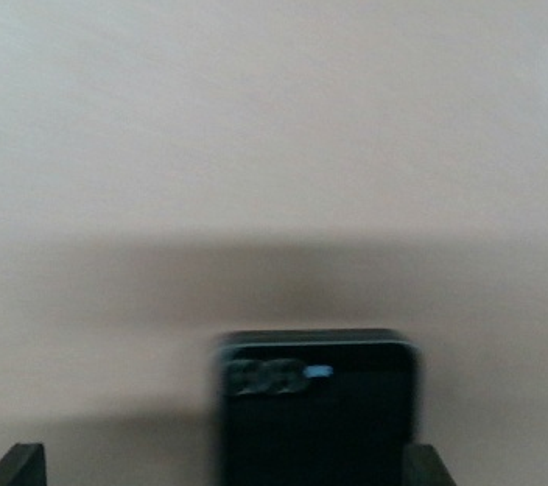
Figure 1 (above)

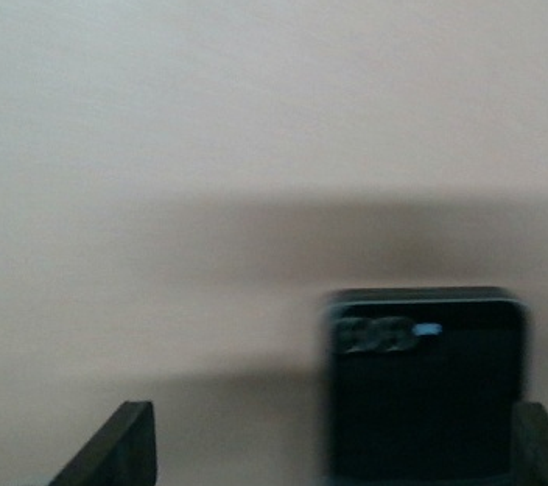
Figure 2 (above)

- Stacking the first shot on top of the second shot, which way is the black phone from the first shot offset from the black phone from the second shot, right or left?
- left
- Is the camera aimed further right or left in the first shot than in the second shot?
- right
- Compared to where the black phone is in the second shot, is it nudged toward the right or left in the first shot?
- left
